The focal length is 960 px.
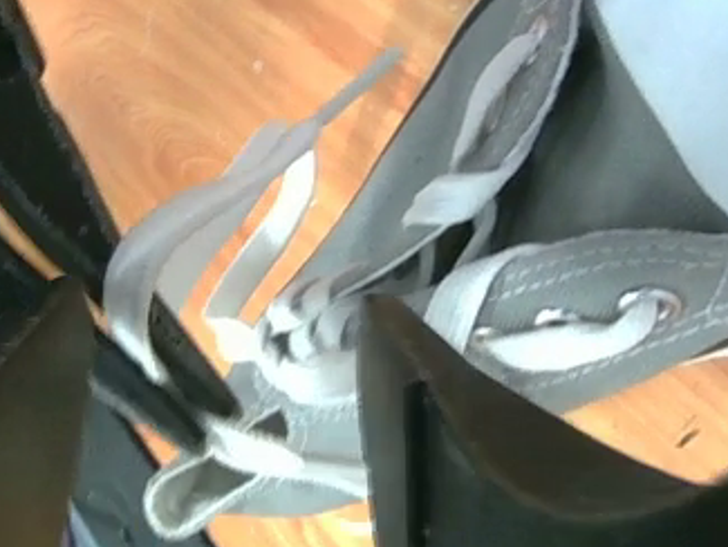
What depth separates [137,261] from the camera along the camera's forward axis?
15.2cm

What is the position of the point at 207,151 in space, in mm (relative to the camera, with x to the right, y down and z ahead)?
(-58, -45, 345)

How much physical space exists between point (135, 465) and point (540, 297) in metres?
0.367

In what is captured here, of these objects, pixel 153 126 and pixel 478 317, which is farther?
pixel 153 126

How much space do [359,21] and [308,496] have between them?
129 millimetres

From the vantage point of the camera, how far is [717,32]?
140mm

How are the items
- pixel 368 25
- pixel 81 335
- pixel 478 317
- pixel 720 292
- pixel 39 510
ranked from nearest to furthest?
pixel 39 510
pixel 81 335
pixel 720 292
pixel 478 317
pixel 368 25

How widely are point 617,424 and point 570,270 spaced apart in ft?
0.298

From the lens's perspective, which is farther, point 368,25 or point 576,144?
point 368,25

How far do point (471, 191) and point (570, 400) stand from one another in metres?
0.046

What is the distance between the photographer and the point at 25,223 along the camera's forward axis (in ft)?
0.480

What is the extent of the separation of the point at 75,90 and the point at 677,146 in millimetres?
327

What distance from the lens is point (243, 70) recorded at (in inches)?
12.30

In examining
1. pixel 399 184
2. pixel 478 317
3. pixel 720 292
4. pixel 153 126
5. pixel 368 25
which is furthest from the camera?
pixel 153 126

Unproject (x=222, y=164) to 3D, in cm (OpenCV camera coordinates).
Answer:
(-5.1, -3.9, 34.1)

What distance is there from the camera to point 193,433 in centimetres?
17.2

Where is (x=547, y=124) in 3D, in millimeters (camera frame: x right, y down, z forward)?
(31, -26, 168)

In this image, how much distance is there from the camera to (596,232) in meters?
0.164

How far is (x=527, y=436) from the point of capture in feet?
0.290

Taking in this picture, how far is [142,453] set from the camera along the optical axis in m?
0.487

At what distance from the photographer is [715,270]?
153 millimetres

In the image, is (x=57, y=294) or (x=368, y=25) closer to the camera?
(x=57, y=294)
